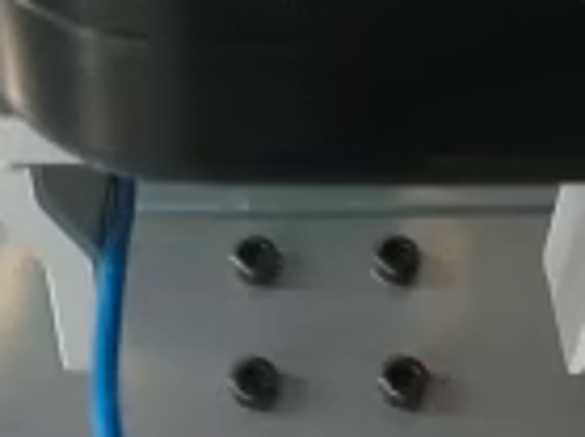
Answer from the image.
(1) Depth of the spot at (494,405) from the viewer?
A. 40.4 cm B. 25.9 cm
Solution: B.
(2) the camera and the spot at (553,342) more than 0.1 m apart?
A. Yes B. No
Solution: A.
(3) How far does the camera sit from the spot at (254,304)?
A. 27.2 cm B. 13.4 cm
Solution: A.
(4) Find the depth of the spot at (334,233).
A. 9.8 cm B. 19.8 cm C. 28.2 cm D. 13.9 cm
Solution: C.
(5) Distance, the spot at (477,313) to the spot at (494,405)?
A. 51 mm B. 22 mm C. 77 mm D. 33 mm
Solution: B.
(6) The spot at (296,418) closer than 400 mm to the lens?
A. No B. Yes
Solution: B.
